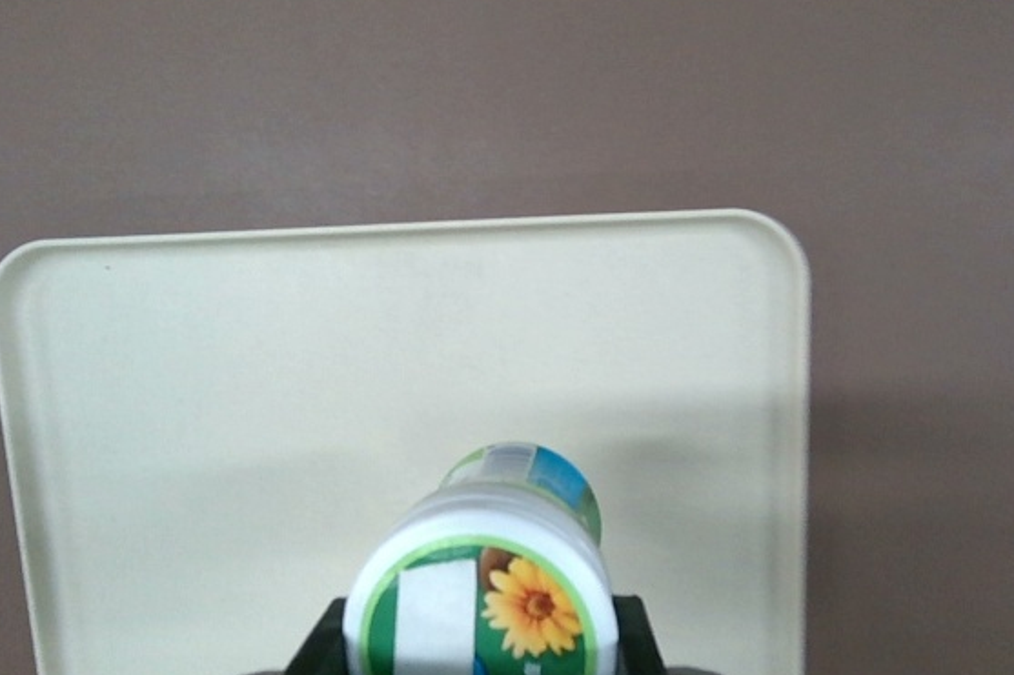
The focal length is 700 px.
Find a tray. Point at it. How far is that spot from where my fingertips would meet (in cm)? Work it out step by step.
Where the fingertips would meet: pixel (488, 622), depth ≈ 15.5 cm
Tray: pixel (235, 402), depth ≈ 33.8 cm
Forward = object depth − fingertip depth = 33.8 − 15.5 = 18.3 cm
Right of the fingertips ≈ -13.4 cm
Down from the fingertips ≈ -4.3 cm
Total distance = √(forward² + right² + down²) = √(18.3² + (-13.4)² + (-4.3)²) = 23.1 cm
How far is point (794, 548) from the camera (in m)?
0.336
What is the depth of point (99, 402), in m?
0.341
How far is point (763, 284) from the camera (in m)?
0.320
